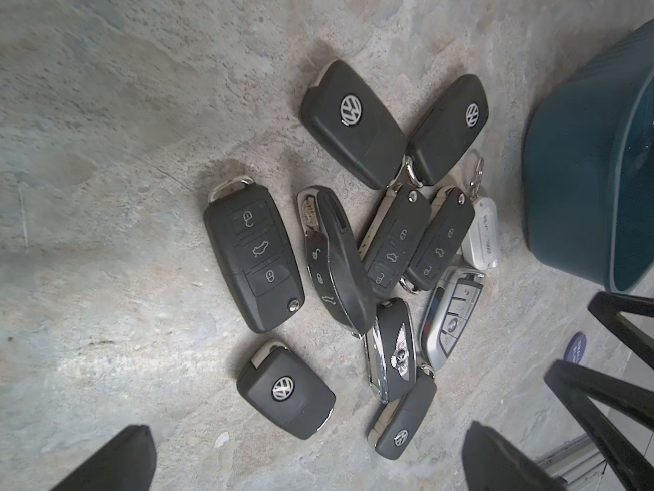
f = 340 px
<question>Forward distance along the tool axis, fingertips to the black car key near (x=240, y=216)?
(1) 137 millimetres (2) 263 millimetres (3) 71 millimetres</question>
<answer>(3)</answer>
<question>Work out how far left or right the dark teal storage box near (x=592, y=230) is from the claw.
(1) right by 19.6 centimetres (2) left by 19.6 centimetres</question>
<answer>(1)</answer>
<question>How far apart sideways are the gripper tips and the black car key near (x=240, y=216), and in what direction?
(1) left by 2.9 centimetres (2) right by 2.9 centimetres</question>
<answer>(1)</answer>
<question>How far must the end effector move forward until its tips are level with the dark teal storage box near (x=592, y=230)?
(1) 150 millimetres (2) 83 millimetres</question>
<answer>(1)</answer>
